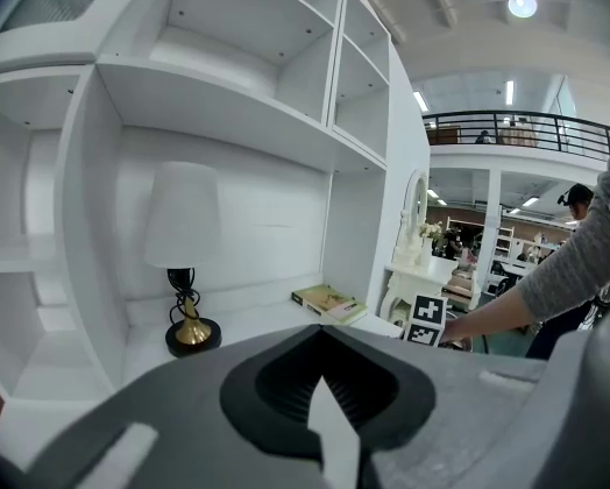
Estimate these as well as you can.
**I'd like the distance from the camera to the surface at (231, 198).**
0.472 metres.

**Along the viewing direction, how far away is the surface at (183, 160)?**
0.368 metres.

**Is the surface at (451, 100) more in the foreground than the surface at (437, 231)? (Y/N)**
N.

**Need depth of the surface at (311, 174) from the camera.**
0.629 metres.

